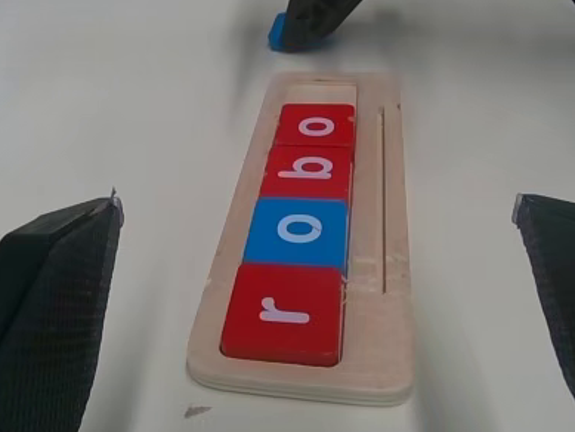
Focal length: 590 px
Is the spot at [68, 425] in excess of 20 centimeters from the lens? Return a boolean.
False
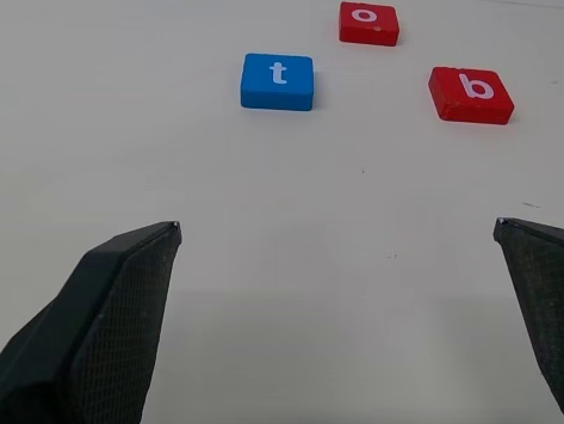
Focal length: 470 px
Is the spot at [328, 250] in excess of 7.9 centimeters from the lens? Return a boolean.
True
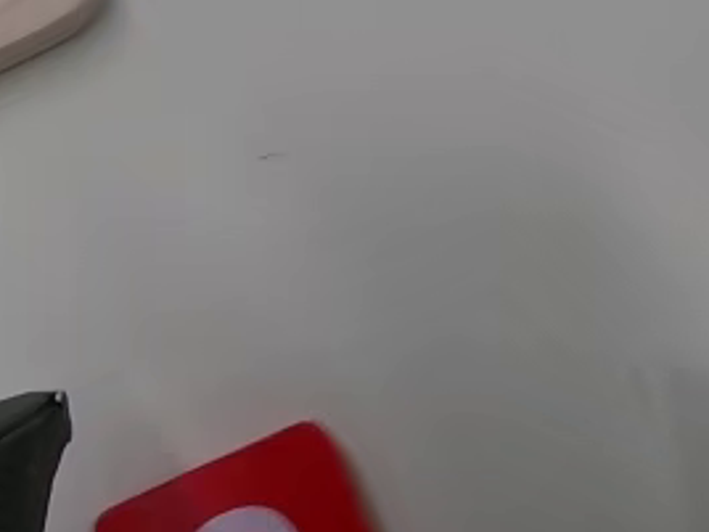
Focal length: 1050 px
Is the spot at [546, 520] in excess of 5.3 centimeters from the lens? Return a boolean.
True
